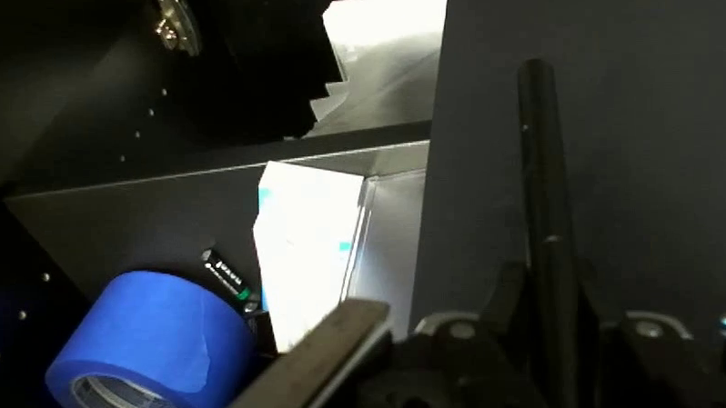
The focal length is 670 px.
Do you think the surface at [46, 71] or the surface at [645, 366] is closer to the camera? Reply in plain English. Answer: The surface at [645, 366], by the look of it.
Distance from the surface at [683, 404] to the surface at [122, 208]? Reply in plain English. Answer: Approximately 401 mm.
Which is nearer to the camera, would you say: the surface at [206, 178] or the surface at [683, 404]? Reply in plain English. Answer: It's the surface at [683, 404].
